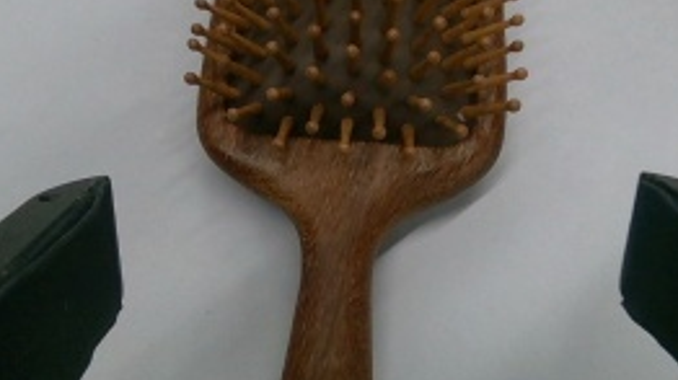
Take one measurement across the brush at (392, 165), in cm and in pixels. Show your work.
Real span ≈ 6.8 cm
Edge pixels: (221, 165), (490, 165)
Span in the image = 490 - 221 = 269 px
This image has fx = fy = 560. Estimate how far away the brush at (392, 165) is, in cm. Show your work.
Depth = focal length * real span / span in the image = 560 * 6.8 / 269 = 14.2 cm
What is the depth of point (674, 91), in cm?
16.2
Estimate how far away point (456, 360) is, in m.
0.14
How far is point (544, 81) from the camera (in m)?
0.16
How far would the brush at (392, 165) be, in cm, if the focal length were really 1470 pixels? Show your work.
Depth = focal length * real span / span in the image = 1470 * 6.8 / 269 = 37.2 cm
